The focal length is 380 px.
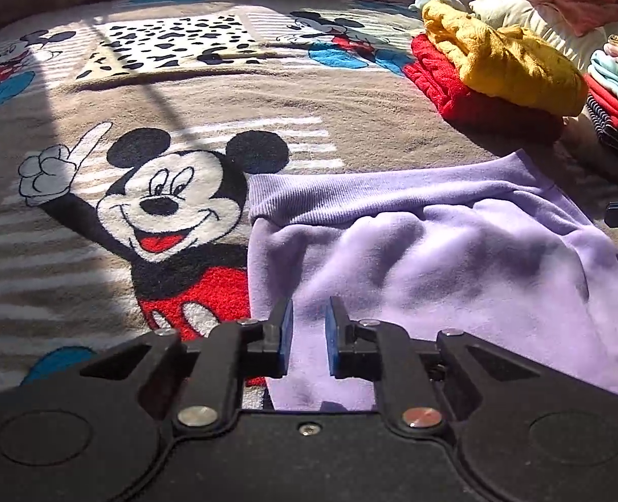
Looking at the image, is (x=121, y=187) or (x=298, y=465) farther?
(x=121, y=187)

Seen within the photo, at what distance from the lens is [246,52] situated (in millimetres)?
467

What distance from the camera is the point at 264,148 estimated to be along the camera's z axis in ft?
1.021

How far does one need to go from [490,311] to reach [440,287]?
3.7 cm

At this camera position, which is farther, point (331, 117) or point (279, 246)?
point (331, 117)

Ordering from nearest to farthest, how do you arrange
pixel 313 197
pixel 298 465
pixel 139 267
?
1. pixel 298 465
2. pixel 139 267
3. pixel 313 197

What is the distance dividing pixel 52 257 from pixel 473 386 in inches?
9.71

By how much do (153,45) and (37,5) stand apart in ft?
1.981

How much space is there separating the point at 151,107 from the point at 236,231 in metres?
0.206

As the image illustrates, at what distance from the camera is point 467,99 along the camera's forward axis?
1.217ft

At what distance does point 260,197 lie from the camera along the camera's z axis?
0.831 ft

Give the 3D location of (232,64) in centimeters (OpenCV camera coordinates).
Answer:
(-10.1, -24.1, 44.6)

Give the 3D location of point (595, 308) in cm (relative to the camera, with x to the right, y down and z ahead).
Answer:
(21.8, 4.9, 22.7)

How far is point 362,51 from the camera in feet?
1.751

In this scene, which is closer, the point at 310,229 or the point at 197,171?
the point at 310,229

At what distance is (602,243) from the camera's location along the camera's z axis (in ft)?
0.851

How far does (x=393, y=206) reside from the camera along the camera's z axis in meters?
0.259

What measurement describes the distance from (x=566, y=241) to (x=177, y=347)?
30.7 cm

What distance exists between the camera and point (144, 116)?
1.099 feet

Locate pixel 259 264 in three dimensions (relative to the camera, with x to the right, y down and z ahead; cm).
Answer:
(-2.7, 0.8, 21.0)

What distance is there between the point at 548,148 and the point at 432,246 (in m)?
0.314

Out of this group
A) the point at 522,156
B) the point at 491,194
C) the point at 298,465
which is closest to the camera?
the point at 298,465

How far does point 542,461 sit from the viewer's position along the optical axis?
0.043m
